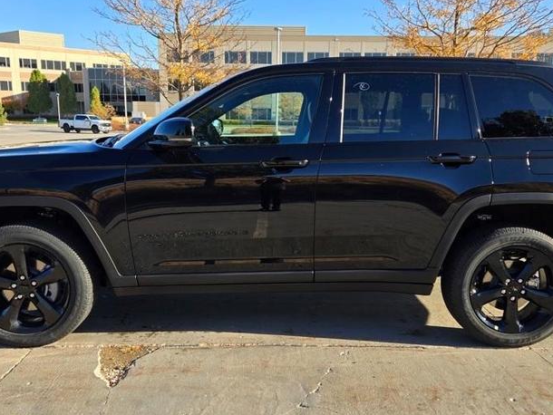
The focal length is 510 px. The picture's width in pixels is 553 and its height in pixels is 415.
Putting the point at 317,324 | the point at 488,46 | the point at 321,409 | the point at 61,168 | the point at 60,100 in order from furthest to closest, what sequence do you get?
1. the point at 60,100
2. the point at 488,46
3. the point at 317,324
4. the point at 61,168
5. the point at 321,409

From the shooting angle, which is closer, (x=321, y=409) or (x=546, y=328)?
(x=321, y=409)

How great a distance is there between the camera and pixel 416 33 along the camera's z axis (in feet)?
36.9

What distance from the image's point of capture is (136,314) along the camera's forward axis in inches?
165

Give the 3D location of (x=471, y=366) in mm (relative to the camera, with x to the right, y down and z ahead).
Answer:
(1279, 1041, 3297)

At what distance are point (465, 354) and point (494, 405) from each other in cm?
63

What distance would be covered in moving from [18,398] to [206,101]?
215 cm

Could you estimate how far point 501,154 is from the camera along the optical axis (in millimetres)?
3348

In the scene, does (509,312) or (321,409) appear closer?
(321,409)

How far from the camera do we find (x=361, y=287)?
3550mm

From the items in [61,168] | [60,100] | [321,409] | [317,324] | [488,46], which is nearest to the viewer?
[321,409]

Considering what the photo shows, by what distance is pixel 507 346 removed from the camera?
3568mm

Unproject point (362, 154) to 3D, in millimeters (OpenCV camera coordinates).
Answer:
(563, -348, 3321)

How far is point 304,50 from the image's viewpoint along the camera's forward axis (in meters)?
67.2

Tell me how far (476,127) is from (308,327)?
191 cm

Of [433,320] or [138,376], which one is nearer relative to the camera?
[138,376]

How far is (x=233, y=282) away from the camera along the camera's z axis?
348cm

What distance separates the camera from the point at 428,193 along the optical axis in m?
3.33

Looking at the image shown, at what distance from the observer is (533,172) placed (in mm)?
3339

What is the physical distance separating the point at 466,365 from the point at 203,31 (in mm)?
8706

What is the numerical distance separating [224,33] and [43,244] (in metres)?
8.42

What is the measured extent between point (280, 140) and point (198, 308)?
1.72 meters

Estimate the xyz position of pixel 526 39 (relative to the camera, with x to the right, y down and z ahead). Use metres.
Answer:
(5.47, -3.68, 11.02)
